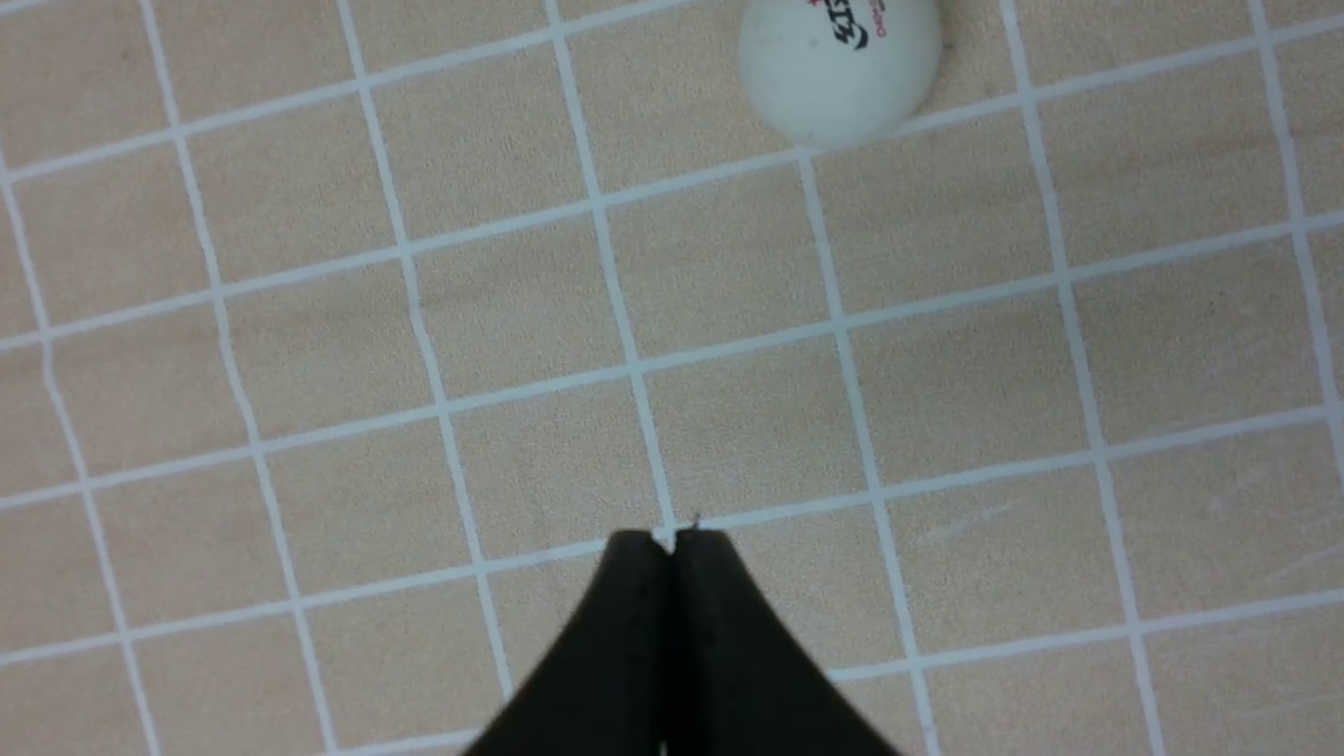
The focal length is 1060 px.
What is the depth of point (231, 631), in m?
0.263
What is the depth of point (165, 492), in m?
0.262
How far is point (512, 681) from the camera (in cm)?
25.4
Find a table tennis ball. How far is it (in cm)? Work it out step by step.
Position in the image: (843, 42)
Opposite edges: (739, 44), (941, 44)
Size in pixels = 941 - 739 = 202 px
Real size ~ 3.8 cm
Depth = focal length * real size / size in pixels = 1060 * 3.8 / 202 = 19.9 cm
